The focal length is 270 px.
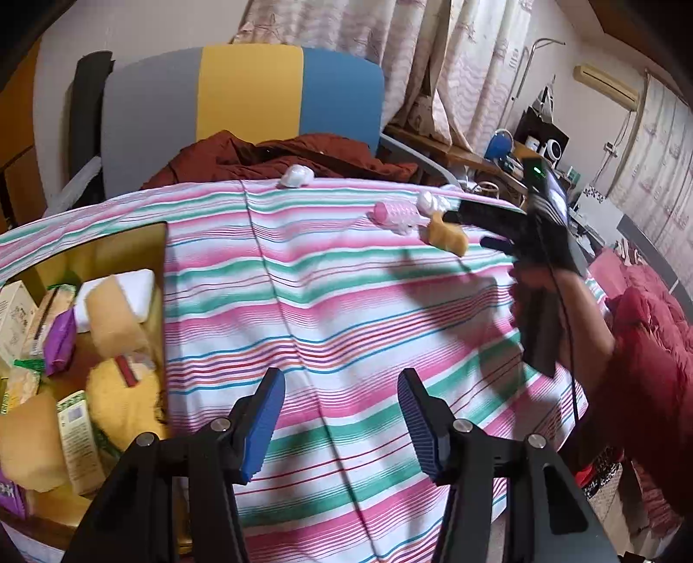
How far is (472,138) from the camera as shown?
1.344 metres

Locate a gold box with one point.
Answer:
(108, 249)

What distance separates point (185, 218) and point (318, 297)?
22.2cm

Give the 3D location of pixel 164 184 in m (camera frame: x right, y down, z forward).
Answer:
(-0.367, -0.248, 0.427)

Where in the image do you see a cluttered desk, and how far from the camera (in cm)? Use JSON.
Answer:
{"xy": [511, 160], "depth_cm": 150.0}

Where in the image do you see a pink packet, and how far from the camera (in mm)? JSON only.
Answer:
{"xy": [395, 215], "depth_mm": 369}

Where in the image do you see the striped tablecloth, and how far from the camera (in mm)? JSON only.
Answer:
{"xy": [329, 312], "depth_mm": 249}

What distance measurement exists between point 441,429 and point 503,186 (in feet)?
7.165

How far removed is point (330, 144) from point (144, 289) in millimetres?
564

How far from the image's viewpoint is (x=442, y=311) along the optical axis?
0.909 feet

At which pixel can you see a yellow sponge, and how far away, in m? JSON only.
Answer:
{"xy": [448, 236], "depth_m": 0.365}

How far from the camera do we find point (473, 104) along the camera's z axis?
3.729 feet

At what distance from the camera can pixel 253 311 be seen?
0.224 m

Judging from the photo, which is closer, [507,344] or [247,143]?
[507,344]

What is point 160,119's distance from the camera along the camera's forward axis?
577mm

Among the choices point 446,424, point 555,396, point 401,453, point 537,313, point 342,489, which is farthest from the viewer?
point 555,396

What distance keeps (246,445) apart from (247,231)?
0.283 m

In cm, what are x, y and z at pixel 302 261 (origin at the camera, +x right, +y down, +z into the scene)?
(-4.2, -4.7, 29.4)

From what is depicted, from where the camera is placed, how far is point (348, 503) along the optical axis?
0.135 meters

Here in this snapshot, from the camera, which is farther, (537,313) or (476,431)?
(537,313)

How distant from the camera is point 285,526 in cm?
11.7

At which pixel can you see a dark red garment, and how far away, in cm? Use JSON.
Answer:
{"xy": [277, 158], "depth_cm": 53.9}

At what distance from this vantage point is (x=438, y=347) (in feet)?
0.784
